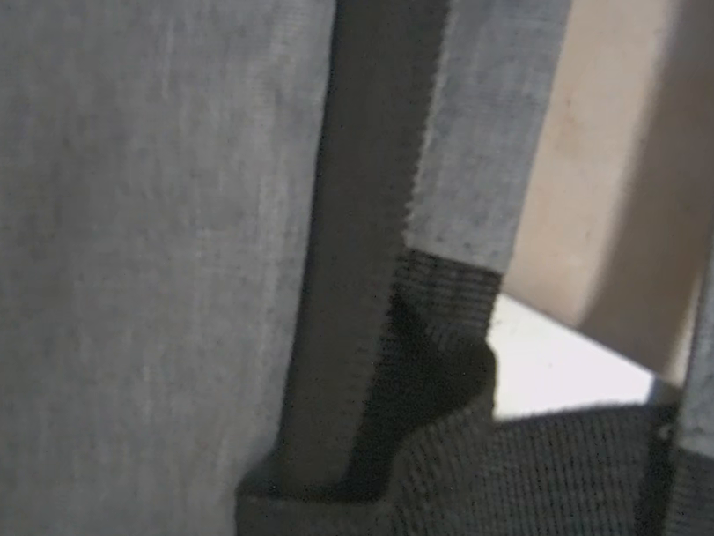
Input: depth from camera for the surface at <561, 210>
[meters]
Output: In camera coordinates, the surface at <561, 210> has a depth of 0.103 meters.
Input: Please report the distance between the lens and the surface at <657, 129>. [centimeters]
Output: The range from the camera to the surface at <657, 129> is 10.2 centimeters.
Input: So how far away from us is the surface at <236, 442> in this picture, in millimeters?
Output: From the lens, the surface at <236, 442> is about 83 millimeters away.
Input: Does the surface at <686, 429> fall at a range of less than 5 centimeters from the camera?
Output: No
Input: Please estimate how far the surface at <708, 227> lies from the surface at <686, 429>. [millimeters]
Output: The vector from the surface at <708, 227> to the surface at <686, 429> has a length of 29 millimeters.
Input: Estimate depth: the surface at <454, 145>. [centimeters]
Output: From where the picture was taken, the surface at <454, 145> is about 8.6 centimeters away.
